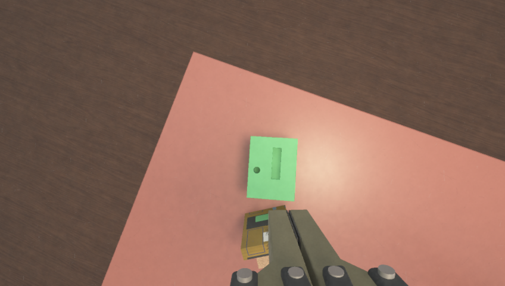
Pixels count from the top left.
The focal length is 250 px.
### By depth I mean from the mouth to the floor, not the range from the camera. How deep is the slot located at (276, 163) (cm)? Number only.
0.9

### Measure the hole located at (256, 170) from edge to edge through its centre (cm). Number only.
1.0

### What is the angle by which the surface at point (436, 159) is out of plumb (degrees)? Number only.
90

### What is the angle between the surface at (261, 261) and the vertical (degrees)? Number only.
90

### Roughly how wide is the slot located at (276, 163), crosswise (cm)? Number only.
1.4

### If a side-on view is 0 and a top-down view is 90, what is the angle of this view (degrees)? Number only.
84

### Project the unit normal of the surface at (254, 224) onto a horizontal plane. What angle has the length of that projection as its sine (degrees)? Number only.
74

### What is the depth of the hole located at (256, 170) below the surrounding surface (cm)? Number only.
1.6

